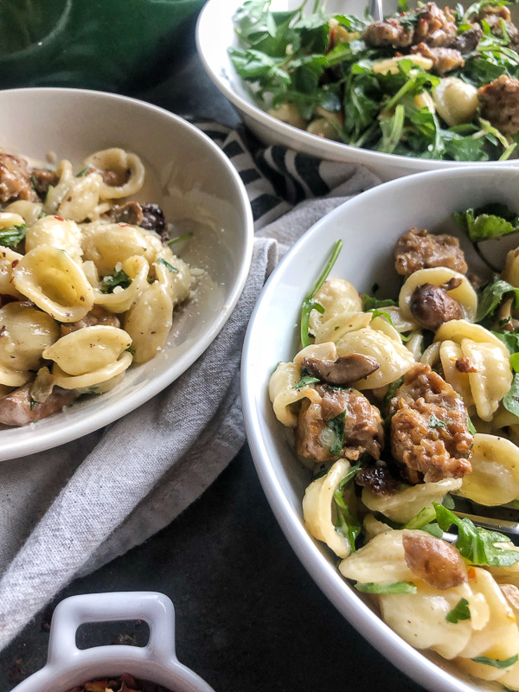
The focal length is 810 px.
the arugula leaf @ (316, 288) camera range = 10.5 in
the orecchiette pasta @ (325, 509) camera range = 8.4 in
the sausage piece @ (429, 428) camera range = 8.8 in
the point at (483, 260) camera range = 11.7 in
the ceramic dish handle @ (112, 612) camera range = 8.2 in
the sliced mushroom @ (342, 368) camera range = 9.2 in
